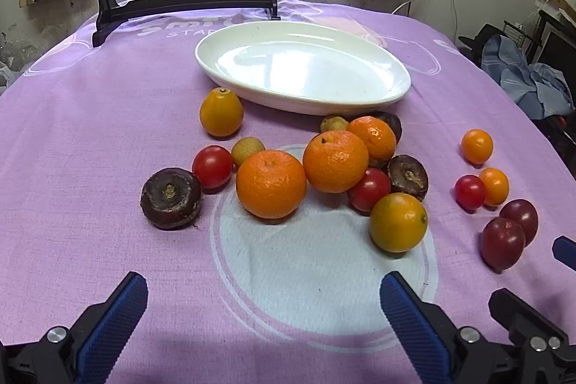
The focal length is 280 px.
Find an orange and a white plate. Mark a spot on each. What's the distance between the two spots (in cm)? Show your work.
Orange: at (271, 180), depth ≈ 16.8 cm
White plate: at (299, 68), depth ≈ 32.7 cm
Offset across the image ≈ 15.6 cm
Depth offset = 32.7 - 16.8 = 15.9 cm
Total distance = √(offset across the image² + depth offset²) = √(15.6² + 15.9²) = 22.3 cm
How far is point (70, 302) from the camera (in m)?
0.14
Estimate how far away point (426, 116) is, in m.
0.29
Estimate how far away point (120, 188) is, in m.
0.20
